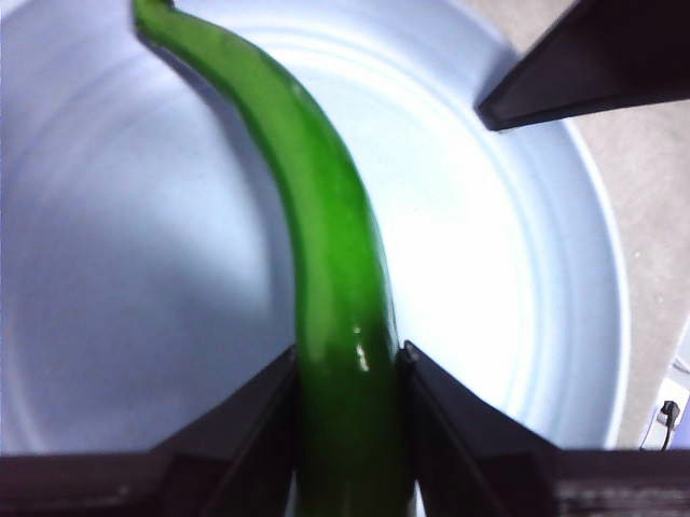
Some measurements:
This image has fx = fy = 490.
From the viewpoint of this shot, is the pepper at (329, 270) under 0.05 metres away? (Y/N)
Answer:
N
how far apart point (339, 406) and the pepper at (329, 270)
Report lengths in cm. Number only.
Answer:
3.6
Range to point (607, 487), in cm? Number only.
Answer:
6.1
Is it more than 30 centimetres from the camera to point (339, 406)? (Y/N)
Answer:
N
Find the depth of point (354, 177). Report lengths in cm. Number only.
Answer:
14.9
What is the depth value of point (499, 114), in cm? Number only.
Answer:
20.0
